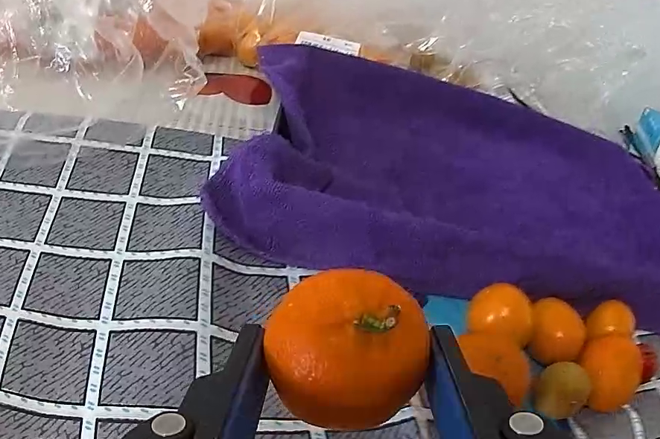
The breadth of the big orange at (346, 350) is about four centimetres.
As far as I can tell, the big orange at (346, 350) is ten centimetres from the camera.
